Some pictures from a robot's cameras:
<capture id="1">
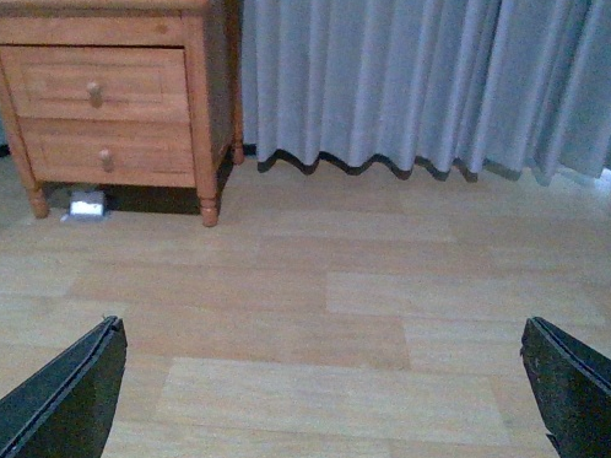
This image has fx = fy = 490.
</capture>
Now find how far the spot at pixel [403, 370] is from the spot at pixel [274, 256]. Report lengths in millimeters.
about 383 millimeters

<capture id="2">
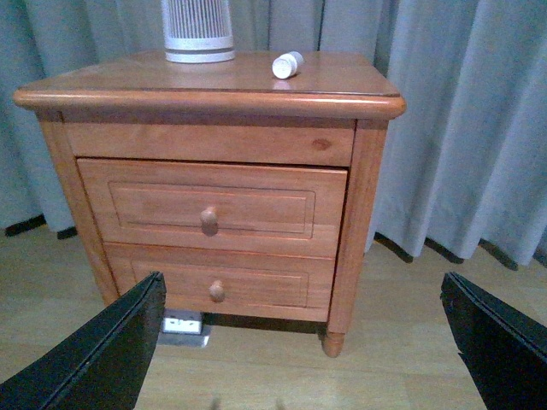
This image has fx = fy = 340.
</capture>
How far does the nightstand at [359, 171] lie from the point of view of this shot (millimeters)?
about 442 millimeters

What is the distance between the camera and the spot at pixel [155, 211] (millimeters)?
about 511 millimeters

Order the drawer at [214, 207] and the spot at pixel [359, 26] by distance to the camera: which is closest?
the drawer at [214, 207]

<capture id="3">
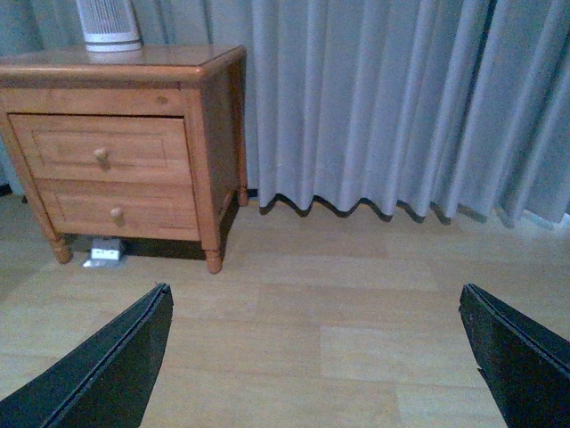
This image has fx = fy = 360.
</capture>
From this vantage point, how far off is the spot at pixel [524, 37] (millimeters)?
about 807 millimeters

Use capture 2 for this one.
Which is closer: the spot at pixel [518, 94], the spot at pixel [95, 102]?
the spot at pixel [95, 102]

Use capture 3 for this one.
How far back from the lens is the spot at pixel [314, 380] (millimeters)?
about 663 millimeters

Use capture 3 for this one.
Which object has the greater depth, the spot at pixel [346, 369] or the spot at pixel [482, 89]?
the spot at pixel [482, 89]

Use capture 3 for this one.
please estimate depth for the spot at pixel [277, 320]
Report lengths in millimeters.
about 792 millimeters

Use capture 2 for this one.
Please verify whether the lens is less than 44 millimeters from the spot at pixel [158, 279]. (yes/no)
no

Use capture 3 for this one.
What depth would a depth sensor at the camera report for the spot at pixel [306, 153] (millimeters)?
about 1009 millimeters

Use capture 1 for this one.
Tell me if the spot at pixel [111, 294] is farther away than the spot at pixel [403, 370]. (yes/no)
yes

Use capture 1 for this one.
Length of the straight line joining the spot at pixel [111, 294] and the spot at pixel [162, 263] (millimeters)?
about 130 millimeters

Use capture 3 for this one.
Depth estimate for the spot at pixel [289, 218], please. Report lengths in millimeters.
about 1175 millimeters

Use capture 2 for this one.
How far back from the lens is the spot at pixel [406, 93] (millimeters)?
about 702 millimeters

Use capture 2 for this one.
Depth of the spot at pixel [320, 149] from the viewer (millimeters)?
about 433 millimeters

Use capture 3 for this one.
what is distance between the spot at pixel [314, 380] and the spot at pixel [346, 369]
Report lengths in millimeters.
about 68 millimeters

